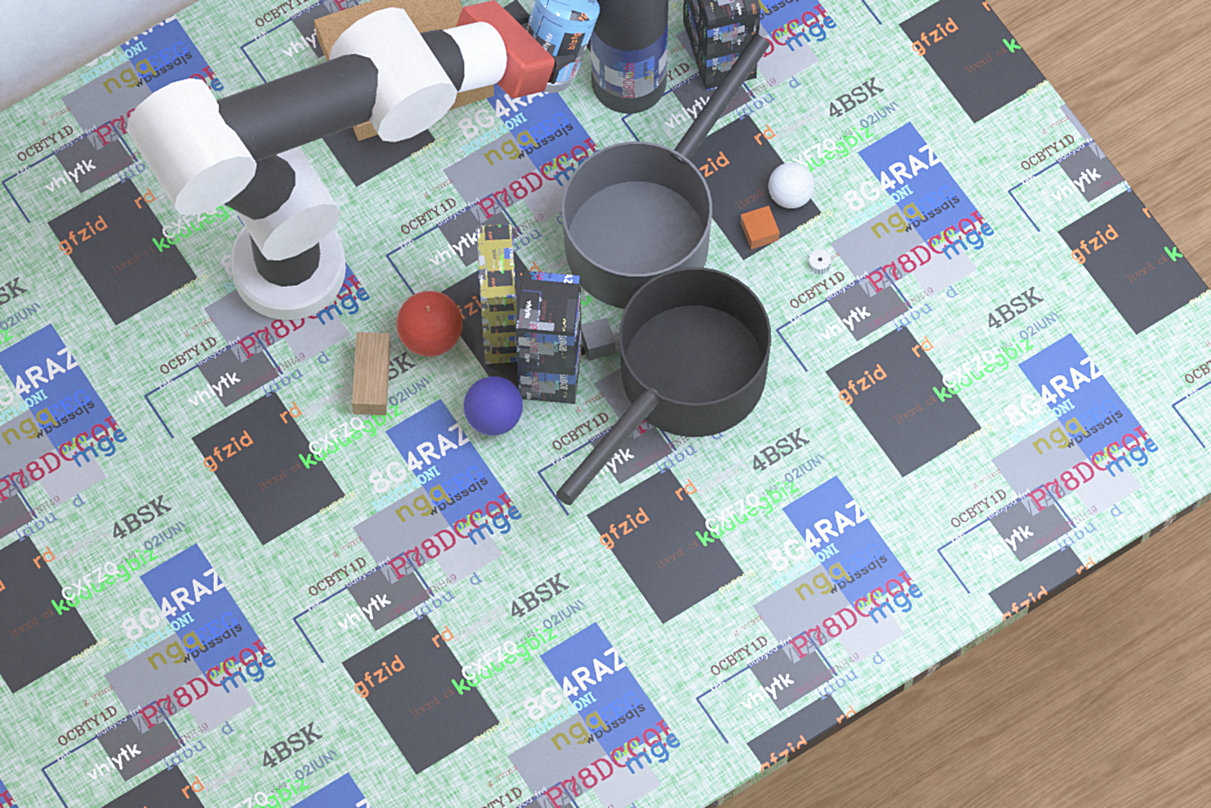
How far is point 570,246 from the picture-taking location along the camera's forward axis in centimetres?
521.1

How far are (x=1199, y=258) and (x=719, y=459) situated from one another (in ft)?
4.05

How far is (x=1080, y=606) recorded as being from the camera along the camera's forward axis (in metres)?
5.99

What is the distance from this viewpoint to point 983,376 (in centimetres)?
522.6

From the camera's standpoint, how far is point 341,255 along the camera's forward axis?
206.71 inches

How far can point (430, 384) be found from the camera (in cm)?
522.4

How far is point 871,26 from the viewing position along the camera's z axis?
5406 mm

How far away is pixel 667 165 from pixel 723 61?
0.15 m

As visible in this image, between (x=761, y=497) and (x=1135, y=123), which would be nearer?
(x=761, y=497)

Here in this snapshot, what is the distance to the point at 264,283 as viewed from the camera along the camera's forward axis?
523.6 cm

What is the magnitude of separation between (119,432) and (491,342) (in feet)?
1.42

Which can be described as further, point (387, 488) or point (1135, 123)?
point (1135, 123)

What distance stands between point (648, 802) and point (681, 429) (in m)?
0.44

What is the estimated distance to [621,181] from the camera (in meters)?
5.32

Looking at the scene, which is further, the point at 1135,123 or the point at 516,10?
the point at 1135,123

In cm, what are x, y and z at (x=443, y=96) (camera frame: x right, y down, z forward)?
(-17.5, -33.2, 498.7)

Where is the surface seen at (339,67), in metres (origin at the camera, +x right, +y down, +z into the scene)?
(-0.285, -0.360, 4.948)
